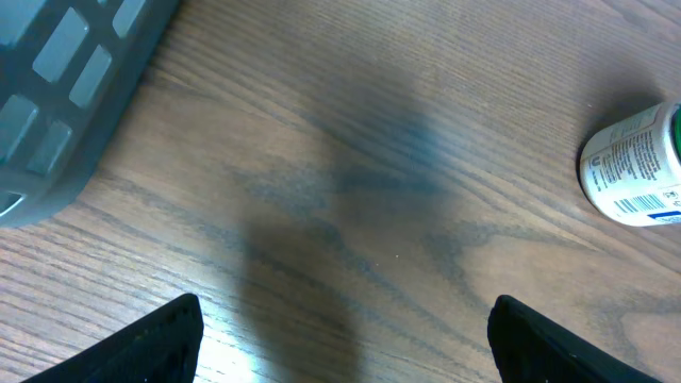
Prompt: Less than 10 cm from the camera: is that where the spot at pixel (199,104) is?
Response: No.

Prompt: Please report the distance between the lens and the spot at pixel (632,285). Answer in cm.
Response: Looks like 21.6 cm.

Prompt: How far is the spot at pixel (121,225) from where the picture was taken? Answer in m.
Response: Roughly 0.177 m.

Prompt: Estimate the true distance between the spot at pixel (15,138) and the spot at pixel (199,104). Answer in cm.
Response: Roughly 8.7 cm in a straight line.

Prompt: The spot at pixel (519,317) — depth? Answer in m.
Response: Looks like 0.080 m.

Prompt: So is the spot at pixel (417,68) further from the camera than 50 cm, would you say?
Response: No.

